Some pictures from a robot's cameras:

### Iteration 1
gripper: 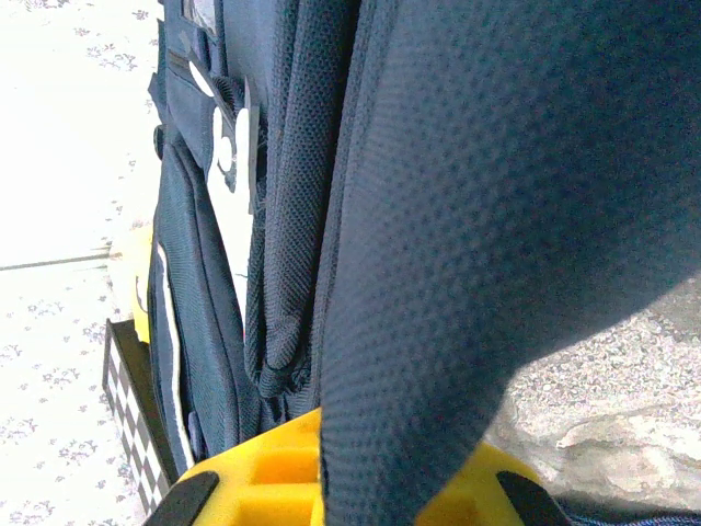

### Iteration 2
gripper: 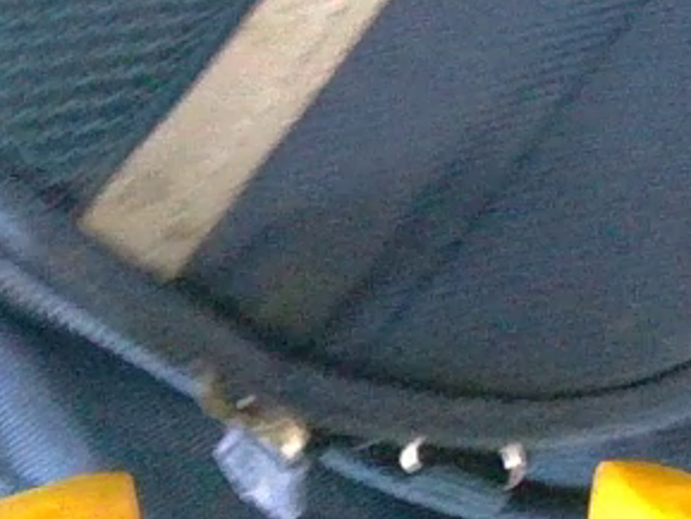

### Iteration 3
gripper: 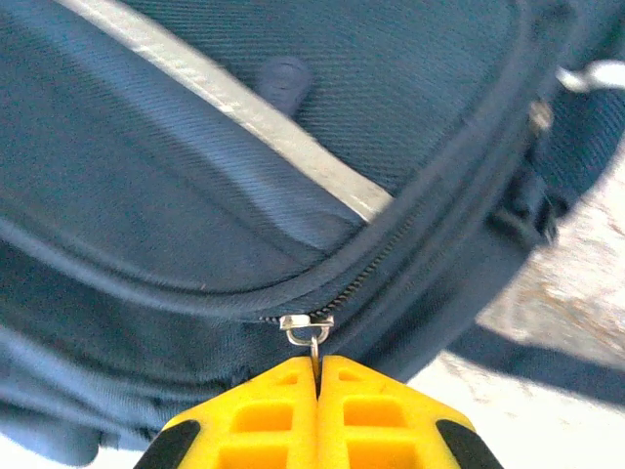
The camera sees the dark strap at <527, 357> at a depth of 22.7 cm.
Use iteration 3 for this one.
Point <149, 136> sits 9.9 cm from the camera.
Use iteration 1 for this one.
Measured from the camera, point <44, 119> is 46.1 cm away.
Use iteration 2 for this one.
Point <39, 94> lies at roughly 9.1 cm from the camera.
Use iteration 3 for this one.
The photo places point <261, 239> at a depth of 9.7 cm.
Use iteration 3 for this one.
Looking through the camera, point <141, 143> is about 10.0 cm away.
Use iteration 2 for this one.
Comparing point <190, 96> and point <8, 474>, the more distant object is point <8, 474>.
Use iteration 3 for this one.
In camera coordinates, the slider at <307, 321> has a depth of 9.2 cm.
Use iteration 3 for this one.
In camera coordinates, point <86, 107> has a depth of 10.1 cm.
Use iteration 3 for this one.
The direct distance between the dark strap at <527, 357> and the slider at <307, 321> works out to 19.4 cm.
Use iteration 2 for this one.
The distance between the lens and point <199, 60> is 9.2 cm.
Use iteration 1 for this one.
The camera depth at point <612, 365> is 15.2 cm.
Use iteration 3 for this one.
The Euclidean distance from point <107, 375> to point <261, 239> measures 5.6 cm.
